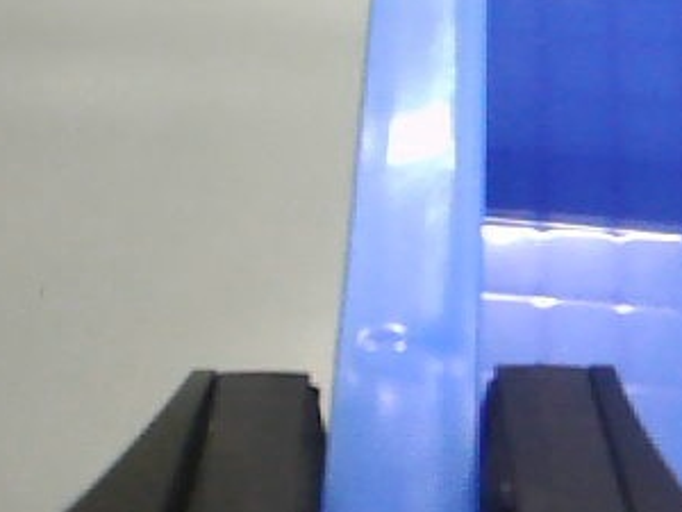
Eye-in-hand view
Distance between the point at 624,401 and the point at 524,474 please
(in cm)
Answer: 1.5
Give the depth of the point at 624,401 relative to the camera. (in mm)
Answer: 106
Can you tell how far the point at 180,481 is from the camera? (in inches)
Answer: 3.7
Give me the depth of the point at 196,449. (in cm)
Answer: 10.0
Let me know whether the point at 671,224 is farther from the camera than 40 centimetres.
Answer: no
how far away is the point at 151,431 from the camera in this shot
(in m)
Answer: 0.103
